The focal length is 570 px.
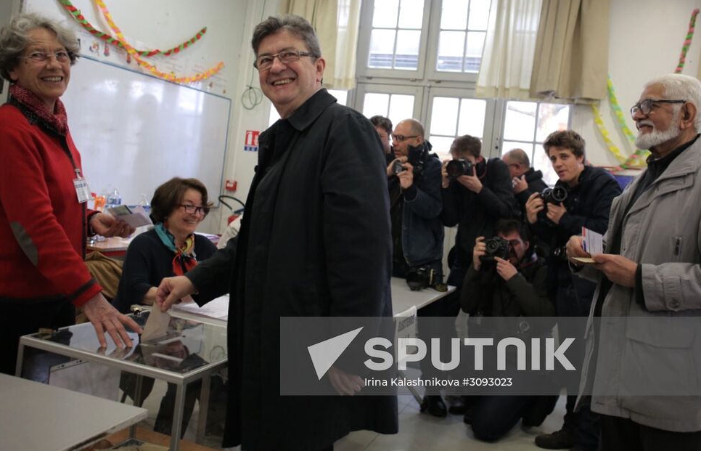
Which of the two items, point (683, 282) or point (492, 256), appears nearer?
point (683, 282)

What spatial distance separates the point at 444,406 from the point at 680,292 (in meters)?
1.84

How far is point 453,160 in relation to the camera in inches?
117

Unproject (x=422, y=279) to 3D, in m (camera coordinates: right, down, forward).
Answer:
(0.37, 0.28, 2.89)

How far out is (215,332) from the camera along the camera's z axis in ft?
5.30

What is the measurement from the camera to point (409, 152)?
2974 mm

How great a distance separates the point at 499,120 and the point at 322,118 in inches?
144

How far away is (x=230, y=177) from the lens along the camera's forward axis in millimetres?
5321

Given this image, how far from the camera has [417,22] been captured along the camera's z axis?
4824 millimetres

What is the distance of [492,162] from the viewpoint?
3186 millimetres

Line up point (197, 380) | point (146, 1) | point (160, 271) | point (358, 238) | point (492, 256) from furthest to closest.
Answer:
1. point (146, 1)
2. point (492, 256)
3. point (160, 271)
4. point (197, 380)
5. point (358, 238)

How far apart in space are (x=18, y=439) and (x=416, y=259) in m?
2.26

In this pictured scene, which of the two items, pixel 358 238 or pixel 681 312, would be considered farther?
pixel 681 312

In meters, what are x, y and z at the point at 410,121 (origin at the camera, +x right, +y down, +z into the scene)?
(0.34, -0.58, 3.16)

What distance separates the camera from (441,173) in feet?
9.97

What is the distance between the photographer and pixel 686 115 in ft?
5.00

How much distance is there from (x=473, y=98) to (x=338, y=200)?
3.83 m

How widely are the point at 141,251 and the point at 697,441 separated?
184 cm

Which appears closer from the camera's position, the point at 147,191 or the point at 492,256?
the point at 492,256

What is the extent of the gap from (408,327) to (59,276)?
144cm

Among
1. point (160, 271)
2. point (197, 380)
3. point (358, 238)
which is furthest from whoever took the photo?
point (160, 271)

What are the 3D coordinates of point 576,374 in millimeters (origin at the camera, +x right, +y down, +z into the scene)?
(1168, 768, 2909)

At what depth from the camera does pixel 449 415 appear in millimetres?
3013
